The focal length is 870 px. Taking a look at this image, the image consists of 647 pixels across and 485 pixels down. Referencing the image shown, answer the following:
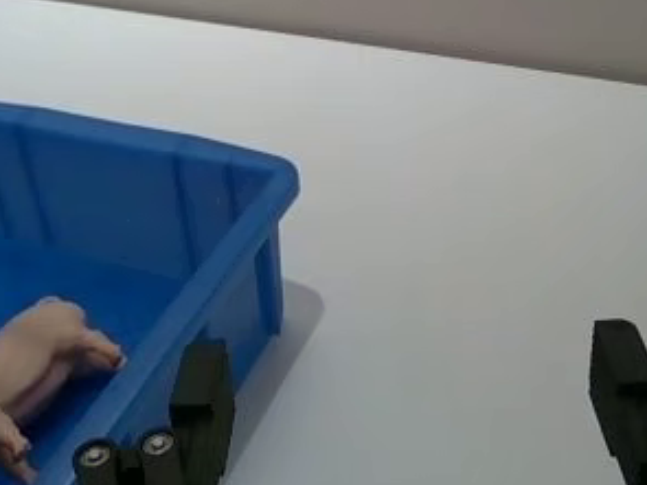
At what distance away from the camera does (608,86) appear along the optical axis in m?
0.496

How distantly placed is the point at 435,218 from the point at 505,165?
0.056 metres

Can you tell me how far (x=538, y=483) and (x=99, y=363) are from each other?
0.162m

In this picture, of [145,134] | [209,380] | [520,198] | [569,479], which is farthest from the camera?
[520,198]

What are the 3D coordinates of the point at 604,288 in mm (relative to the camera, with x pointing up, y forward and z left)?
(-20, 373, -122)

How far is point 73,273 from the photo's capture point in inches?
15.36

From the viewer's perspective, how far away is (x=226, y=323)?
313mm

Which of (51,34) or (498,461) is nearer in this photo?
(498,461)

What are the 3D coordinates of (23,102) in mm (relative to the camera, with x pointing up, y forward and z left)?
(84, 516, 177)

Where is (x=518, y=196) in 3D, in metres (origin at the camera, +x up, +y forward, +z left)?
(0.023, 0.423, -0.097)

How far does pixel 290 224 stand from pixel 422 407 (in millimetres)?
123

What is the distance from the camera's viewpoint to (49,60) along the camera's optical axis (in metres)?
0.554

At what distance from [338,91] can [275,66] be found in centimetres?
5.0

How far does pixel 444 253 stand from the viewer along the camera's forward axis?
1.300 ft

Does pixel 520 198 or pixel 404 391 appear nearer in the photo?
pixel 404 391

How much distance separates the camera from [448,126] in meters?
0.474

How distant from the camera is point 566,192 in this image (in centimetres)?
42.4

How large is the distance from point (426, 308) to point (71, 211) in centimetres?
15.8

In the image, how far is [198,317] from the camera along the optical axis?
273 mm

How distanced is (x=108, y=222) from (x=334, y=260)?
0.327ft

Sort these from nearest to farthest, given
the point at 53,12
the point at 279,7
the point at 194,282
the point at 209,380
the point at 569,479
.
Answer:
the point at 209,380
the point at 194,282
the point at 569,479
the point at 279,7
the point at 53,12

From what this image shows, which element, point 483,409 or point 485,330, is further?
point 485,330

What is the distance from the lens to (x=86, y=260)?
395 millimetres
